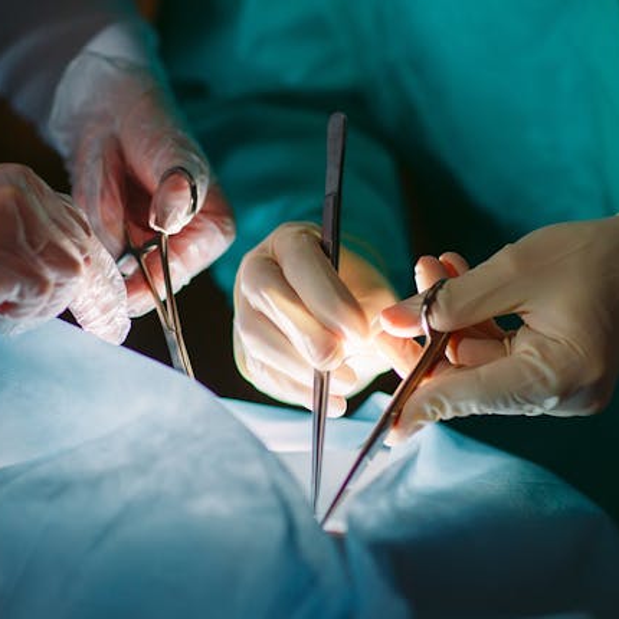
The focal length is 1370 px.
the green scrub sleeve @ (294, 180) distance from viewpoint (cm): 90.6
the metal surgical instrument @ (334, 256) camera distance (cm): 72.6
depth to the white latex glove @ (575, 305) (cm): 68.8
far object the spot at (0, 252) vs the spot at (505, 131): spot at (505, 131)
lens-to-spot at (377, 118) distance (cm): 94.8
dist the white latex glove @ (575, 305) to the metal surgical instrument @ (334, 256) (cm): 12.7
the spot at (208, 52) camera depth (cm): 94.9
